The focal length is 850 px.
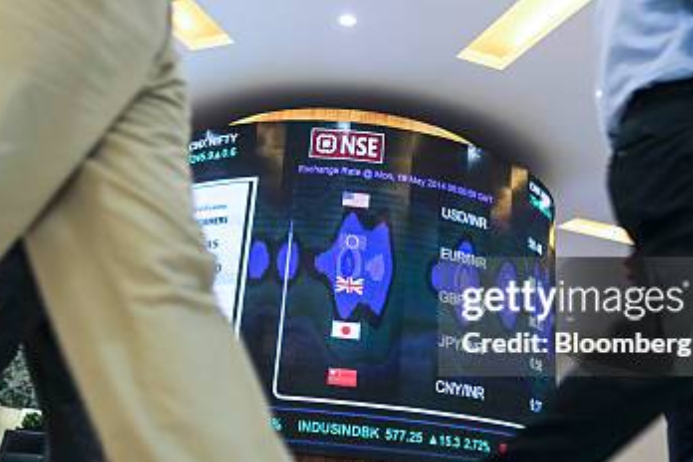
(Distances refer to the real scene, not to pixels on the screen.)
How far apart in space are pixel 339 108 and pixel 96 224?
5953mm

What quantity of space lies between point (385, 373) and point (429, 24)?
7.72 ft

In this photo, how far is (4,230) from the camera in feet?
2.82

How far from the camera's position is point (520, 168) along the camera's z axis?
7072 millimetres

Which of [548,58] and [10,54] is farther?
[548,58]

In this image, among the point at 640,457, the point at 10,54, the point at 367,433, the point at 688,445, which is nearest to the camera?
the point at 10,54

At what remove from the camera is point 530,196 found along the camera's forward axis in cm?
713

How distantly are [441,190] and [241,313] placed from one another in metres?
1.73

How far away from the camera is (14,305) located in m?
1.79

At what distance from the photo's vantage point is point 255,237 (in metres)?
6.09

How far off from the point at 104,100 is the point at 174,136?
0.38ft

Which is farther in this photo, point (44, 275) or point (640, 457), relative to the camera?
point (640, 457)

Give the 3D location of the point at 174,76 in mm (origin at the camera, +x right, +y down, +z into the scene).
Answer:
(-208, -186, 1015)

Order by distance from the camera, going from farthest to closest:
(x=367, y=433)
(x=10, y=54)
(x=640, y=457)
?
(x=640, y=457) > (x=367, y=433) > (x=10, y=54)

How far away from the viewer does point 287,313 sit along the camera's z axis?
5.82m

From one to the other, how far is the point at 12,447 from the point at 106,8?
8425mm

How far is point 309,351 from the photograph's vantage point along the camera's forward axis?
5.74 meters

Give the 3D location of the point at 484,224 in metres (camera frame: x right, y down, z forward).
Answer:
(1.06, -0.06, 6.56)

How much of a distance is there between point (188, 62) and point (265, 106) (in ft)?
3.17

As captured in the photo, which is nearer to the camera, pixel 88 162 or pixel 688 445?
pixel 88 162

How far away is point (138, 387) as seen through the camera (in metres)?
0.82

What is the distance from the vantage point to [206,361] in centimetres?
84

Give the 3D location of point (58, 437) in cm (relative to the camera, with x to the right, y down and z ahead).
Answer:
(-61, 44, 182)
